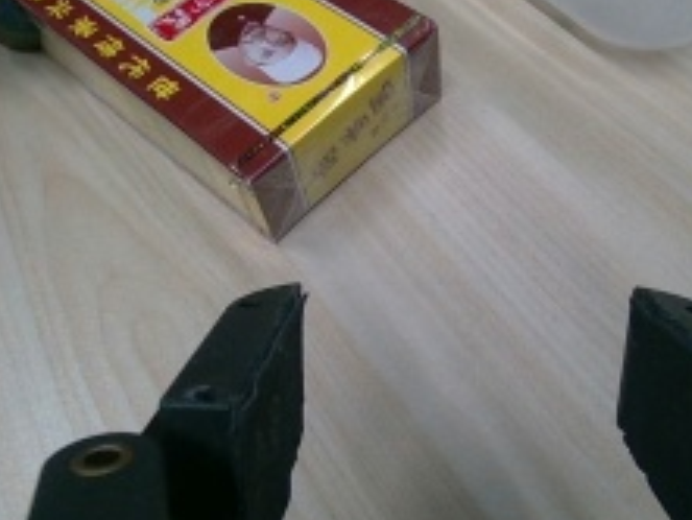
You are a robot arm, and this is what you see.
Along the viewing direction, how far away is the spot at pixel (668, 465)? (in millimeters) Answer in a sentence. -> The range from the camera to the spot at pixel (668, 465) is 85 millimeters.
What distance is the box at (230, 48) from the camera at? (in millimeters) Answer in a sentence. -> The estimated depth of the box at (230, 48) from the camera is 161 millimeters.
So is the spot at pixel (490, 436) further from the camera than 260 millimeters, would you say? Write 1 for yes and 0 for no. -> 0
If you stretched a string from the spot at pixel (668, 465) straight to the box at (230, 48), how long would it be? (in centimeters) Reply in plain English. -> Straight-line distance, the spot at pixel (668, 465) to the box at (230, 48): 12.7 centimeters.
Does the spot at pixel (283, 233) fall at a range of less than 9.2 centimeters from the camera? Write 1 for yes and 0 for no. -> 0
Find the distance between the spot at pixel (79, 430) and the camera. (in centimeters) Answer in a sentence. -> The depth of the spot at pixel (79, 430) is 14.5 centimeters.
